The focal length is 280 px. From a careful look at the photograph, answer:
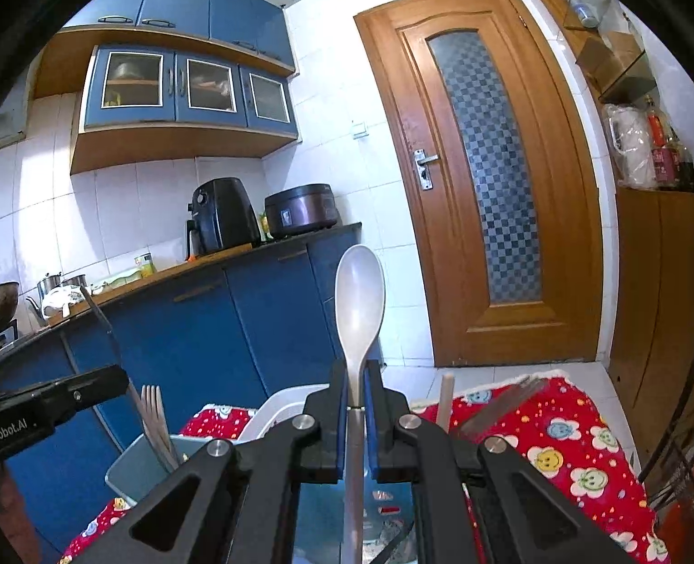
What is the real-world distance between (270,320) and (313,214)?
512mm

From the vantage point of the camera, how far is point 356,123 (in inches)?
47.36

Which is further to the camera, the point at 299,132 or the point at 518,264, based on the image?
the point at 299,132

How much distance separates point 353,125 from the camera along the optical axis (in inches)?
47.73

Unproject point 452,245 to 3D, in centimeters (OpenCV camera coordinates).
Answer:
(45.8, -16.3, 114.6)

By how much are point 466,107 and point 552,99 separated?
0.411 meters

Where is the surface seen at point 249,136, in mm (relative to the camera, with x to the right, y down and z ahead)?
(-457, -686, 1125)

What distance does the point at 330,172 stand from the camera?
4.421 feet

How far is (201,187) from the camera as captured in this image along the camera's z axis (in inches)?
35.18

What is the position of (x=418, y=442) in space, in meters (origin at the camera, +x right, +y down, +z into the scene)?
(0.020, 0.046, 0.068)

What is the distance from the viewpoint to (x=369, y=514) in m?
0.129

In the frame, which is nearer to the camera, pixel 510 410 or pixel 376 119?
pixel 510 410

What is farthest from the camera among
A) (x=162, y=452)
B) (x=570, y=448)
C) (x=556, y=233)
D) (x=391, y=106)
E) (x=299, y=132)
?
(x=299, y=132)

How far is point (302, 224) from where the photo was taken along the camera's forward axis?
114.1 centimetres

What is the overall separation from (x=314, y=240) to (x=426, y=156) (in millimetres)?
605

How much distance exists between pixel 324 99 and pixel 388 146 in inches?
18.11

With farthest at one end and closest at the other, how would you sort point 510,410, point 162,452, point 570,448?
point 510,410 → point 570,448 → point 162,452

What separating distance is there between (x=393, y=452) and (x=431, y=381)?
52.27 inches

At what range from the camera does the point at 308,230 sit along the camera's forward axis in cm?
115.4

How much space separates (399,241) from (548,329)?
2.715ft

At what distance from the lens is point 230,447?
0.060 meters

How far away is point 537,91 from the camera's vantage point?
0.757 meters

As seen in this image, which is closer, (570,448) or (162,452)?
(162,452)
